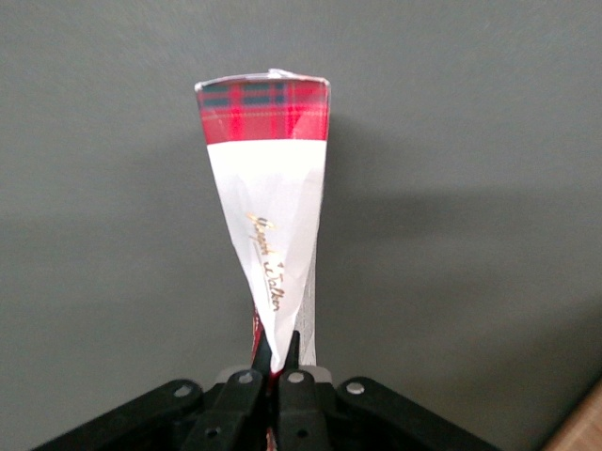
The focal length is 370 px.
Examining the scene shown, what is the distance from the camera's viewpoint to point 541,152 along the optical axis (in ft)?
0.785

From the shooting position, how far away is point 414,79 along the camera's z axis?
22.6cm

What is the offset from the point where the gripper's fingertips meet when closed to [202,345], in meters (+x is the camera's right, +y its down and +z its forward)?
(-0.067, 0.037, 0.120)

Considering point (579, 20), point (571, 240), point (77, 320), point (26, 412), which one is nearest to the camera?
point (579, 20)

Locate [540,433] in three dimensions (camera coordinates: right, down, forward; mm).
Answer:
(201, 173, 308)

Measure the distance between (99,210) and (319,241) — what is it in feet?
0.507

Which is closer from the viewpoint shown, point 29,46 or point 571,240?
point 29,46

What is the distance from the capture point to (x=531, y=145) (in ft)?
0.780

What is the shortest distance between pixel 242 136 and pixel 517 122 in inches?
7.73

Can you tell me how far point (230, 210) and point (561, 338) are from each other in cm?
28.6

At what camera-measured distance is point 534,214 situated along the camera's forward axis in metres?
0.252

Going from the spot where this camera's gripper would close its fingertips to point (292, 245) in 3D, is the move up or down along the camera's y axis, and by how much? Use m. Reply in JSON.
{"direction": "up", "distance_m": 0.047}

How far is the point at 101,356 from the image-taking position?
11.32 inches

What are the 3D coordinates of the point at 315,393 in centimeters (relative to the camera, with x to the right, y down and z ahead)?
(0.4, 4.8, 10.8)

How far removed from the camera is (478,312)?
27.4 centimetres

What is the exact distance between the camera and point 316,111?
12.5 cm

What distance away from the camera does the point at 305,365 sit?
0.147 metres

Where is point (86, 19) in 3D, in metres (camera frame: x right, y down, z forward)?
(-0.130, -0.126, 0.217)

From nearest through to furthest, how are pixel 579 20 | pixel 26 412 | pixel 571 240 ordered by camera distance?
pixel 579 20
pixel 571 240
pixel 26 412

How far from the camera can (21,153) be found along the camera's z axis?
24.0 cm

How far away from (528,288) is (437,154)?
0.410 feet

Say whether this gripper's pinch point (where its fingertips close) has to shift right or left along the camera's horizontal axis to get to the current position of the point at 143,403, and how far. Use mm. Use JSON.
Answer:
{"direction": "left", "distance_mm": 33}

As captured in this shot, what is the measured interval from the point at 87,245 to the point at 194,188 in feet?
0.298

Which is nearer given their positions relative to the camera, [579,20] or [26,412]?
[579,20]

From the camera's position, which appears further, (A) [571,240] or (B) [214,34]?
(A) [571,240]

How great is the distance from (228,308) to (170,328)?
0.159ft

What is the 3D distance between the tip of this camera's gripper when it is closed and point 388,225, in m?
0.128
